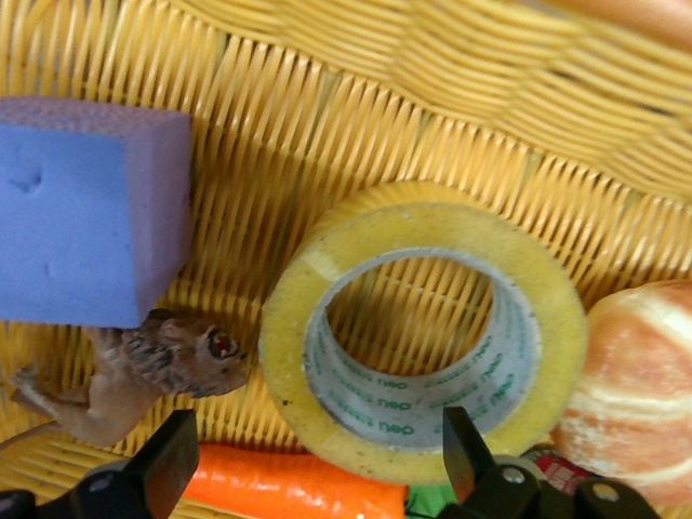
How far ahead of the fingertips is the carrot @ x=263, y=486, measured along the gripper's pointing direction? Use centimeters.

Something like 2.7 cm.

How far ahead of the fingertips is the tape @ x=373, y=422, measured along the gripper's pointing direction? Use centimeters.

Something like 0.6 cm.

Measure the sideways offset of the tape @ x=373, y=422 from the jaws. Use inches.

Around 0.8 in right.

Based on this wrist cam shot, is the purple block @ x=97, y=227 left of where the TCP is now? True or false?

True.

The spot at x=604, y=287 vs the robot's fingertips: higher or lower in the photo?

In the photo, the spot at x=604, y=287 appears higher than the robot's fingertips.

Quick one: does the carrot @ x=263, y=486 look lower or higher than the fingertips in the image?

In the image, the carrot @ x=263, y=486 appears lower than the fingertips.

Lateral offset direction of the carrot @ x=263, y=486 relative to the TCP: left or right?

My answer: left.

